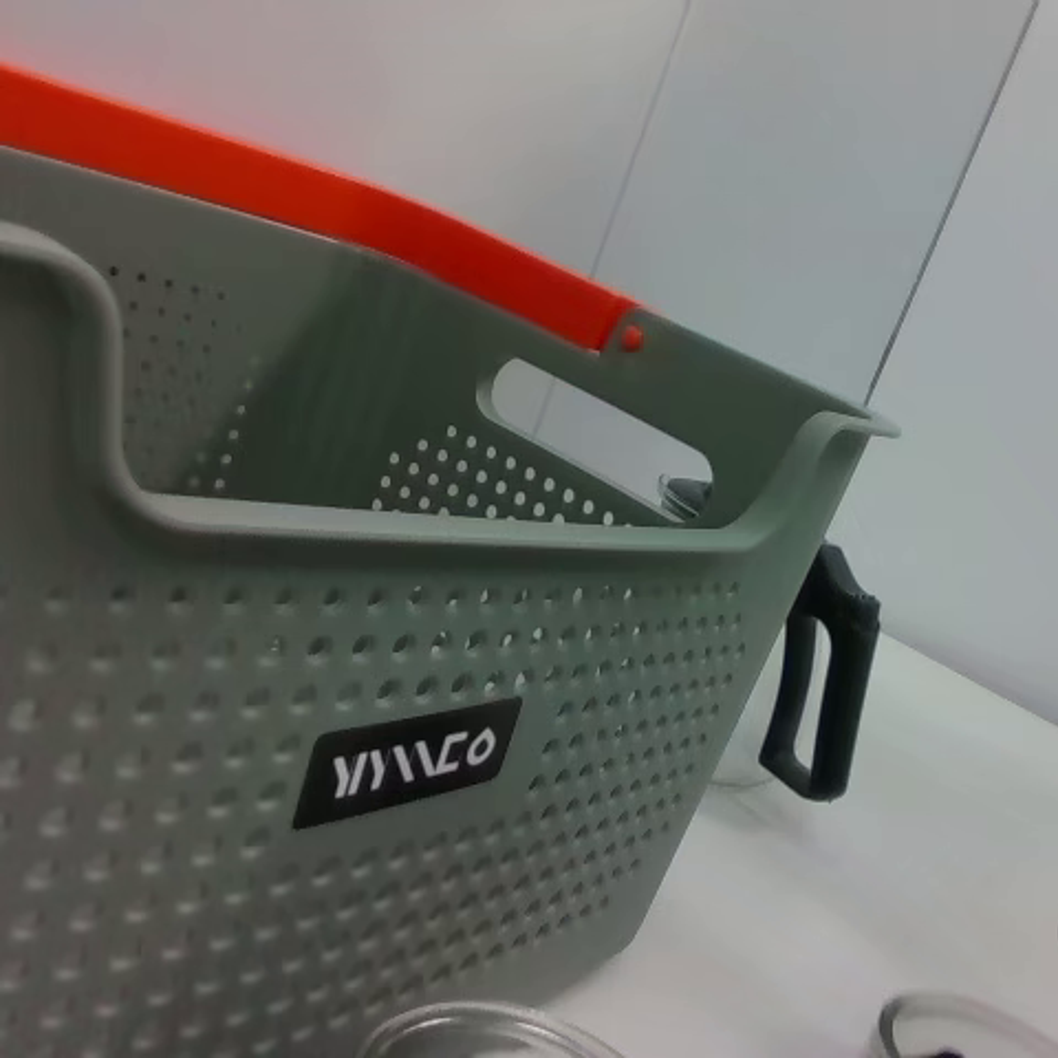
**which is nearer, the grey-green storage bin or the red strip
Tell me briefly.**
Going with the red strip.

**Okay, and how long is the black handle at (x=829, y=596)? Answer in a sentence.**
I'd say 0.103 meters.

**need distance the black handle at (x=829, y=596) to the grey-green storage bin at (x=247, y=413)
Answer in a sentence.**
The distance is about 0.246 meters.

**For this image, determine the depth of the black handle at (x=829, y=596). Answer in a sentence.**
The black handle at (x=829, y=596) sits about 0.570 meters away.

